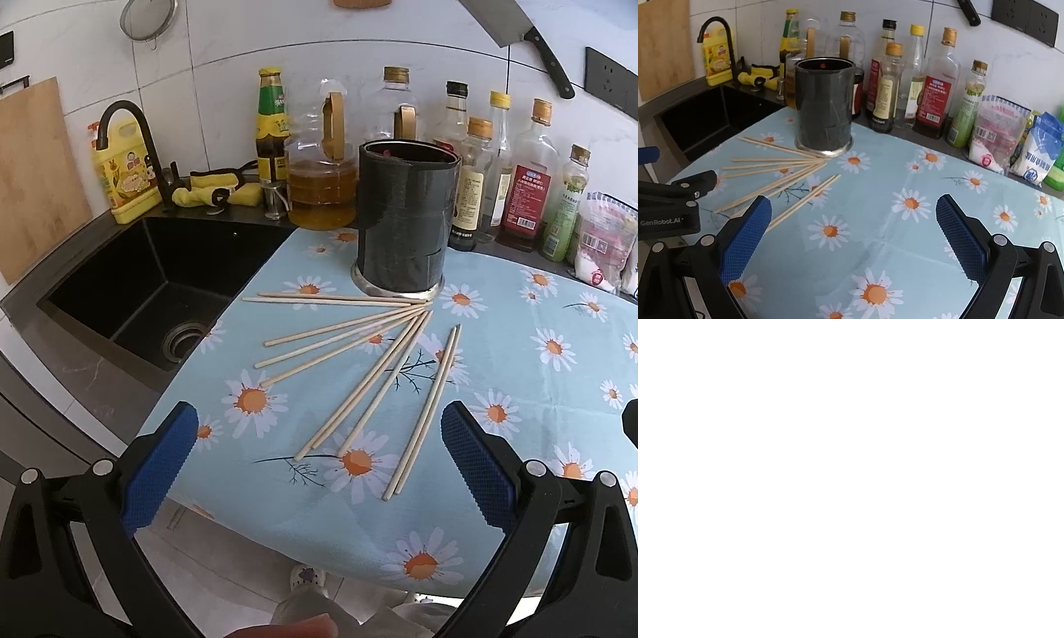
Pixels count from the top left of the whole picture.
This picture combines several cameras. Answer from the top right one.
Jaw opening for the holder near (823, 108)? Roughly is fine. Reply in plain English.
Answer:
I'd estimate 98mm.
Compute the depth of the holder near (823, 108) in camera coordinates. Roughly is fine. Reply in plain English.
Answer:
332mm, roughly.
